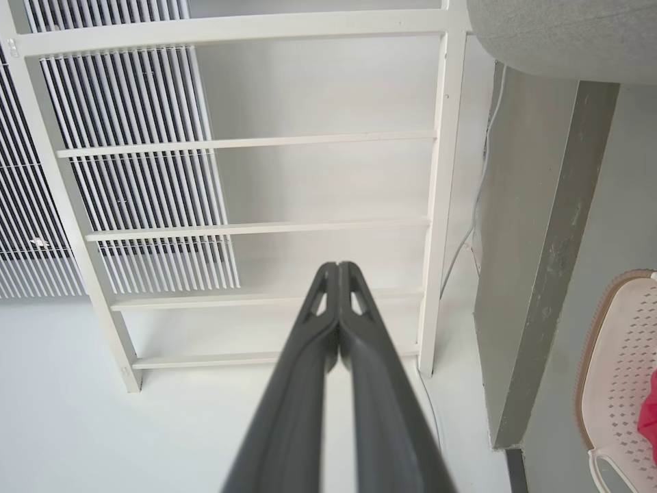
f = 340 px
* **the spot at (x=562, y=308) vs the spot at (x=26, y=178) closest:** The spot at (x=562, y=308).
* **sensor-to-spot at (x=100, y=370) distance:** 96.0 centimetres.
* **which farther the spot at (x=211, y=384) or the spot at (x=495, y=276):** The spot at (x=211, y=384).
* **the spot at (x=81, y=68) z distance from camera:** 65.9 centimetres.
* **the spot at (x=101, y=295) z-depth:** 83.7 centimetres.
